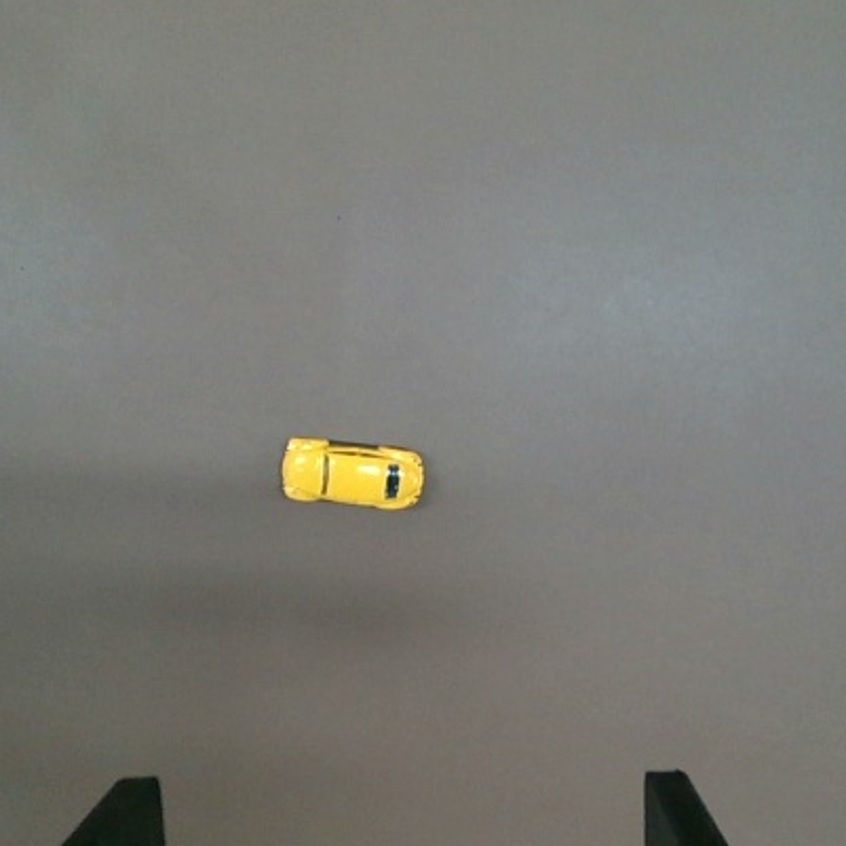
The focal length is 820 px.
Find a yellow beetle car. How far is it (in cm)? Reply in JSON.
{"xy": [355, 477], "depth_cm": 56.6}
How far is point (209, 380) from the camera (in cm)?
60.4
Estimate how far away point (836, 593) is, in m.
0.611
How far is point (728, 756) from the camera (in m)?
0.634
